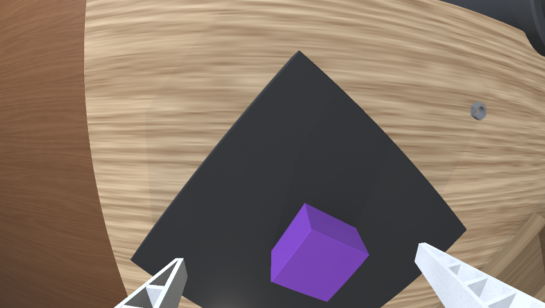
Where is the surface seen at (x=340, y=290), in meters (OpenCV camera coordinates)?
(0.047, 0.094, 0.168)

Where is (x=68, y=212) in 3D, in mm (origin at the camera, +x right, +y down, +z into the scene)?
(-839, 239, 896)

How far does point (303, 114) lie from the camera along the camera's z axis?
0.135 meters

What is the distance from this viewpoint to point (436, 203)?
150 millimetres

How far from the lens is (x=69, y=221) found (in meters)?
0.909

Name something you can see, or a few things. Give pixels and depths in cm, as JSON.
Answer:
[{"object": "box", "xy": [285, 173], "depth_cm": 14.3}, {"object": "nut", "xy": [481, 112], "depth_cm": 17.6}, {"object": "block", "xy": [317, 254], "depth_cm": 12.6}]

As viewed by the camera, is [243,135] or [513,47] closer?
[243,135]

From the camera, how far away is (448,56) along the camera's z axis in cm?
16.8

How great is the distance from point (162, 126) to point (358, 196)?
138mm

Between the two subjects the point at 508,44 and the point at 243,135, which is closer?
the point at 243,135

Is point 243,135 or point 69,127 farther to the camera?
point 69,127

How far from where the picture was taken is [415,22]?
16.2cm

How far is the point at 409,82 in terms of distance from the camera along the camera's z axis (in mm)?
175

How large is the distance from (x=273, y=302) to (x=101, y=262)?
45.11 inches

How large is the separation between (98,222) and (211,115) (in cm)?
101.4

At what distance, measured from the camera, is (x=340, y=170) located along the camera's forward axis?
0.469 feet

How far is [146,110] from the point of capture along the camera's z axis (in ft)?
0.590

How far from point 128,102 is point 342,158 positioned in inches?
5.97
